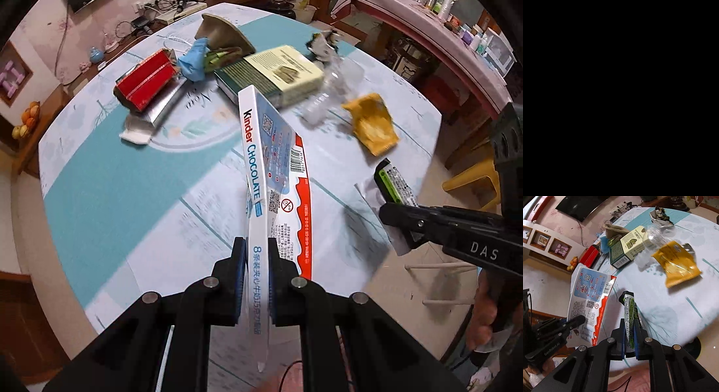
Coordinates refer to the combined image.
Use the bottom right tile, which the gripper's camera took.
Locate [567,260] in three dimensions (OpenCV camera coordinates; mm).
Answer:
(-1079, -672, 1549)

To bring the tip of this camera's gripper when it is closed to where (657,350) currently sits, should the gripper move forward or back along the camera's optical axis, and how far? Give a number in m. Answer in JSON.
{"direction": "back", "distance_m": 0.070}

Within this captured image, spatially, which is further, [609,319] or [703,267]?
[609,319]

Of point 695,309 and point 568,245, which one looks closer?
point 695,309

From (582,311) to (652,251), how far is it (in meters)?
0.196

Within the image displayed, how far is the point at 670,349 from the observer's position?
61 mm

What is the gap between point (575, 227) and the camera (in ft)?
4.077

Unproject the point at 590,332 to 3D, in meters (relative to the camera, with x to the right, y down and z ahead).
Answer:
(-0.068, 0.081, 0.180)

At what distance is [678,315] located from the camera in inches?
4.72

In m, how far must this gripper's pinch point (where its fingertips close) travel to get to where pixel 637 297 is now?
0.068

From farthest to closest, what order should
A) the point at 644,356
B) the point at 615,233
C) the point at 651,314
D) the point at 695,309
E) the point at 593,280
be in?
the point at 615,233
the point at 593,280
the point at 651,314
the point at 695,309
the point at 644,356

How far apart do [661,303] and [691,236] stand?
0.550 ft

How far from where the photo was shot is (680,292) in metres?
0.129

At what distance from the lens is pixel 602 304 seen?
0.182 meters

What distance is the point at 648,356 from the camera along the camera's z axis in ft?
0.193

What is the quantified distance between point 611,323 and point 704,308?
0.186 meters

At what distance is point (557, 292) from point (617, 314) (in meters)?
2.888

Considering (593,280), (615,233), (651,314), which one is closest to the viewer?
(651,314)

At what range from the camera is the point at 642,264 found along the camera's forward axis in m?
0.185

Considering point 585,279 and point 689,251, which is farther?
point 585,279

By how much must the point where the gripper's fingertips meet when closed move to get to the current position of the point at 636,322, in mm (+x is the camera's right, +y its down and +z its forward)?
(7, -9, -24)

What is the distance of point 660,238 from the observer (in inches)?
6.47

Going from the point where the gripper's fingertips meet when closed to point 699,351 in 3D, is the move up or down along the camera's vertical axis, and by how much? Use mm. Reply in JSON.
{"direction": "down", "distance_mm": 42}

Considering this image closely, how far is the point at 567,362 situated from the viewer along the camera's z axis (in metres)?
0.047

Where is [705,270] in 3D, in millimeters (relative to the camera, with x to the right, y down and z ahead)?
(140, -42, 103)

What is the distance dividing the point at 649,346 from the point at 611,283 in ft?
0.467

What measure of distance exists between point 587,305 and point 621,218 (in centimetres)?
46.1
